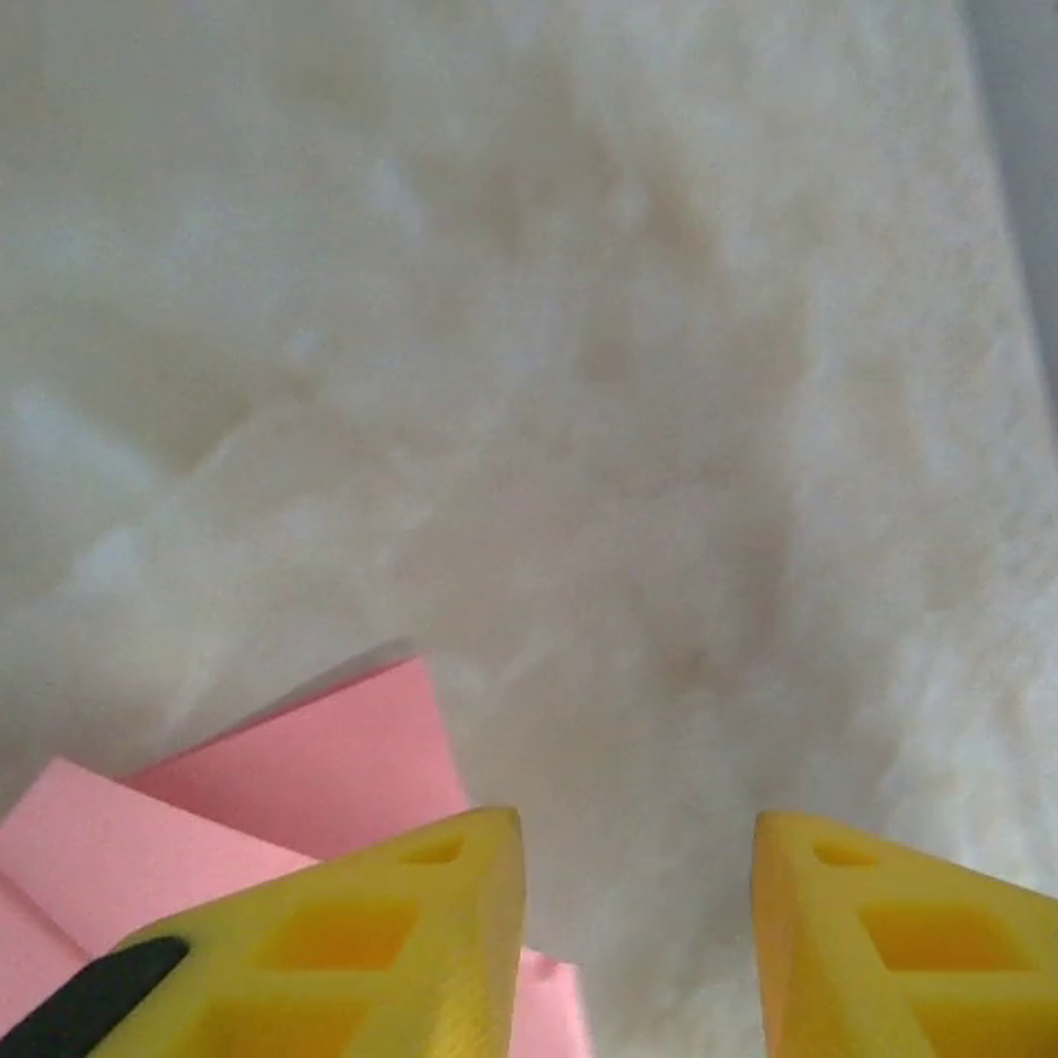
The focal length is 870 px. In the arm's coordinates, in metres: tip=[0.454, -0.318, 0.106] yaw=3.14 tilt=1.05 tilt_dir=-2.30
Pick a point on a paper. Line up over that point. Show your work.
Paper: at (95, 858)
Spot straight below the gripper: (259, 814)
Error right in the picture ≈ -0.024 m
Error up in the picture ≈ -0.005 m
Picture right, in the arm's axes = (cos(yaw), sin(yaw)) = (cos(3.14), sin(3.14)) = (-1.000, 0.002)
Picture up, in the arm's axes = (-sin(yaw), cos(yaw)) = (-0.002, -1.000)
Move = error right * picture right + error up * picture up = -0.024 * (-1.000, 0.002) + (-0.005) * (-0.002, -1.000) = (0.024, 0.005) m
New position = tip + move = (0.454, -0.318) + (0.024, 0.005) = (0.478, -0.313) m
Distance to move = sqrt(0.024^2 + 0.005^2) = 0.025 m
Already lined up (within 0.02 m)? 0.025 >= 0.02, so no
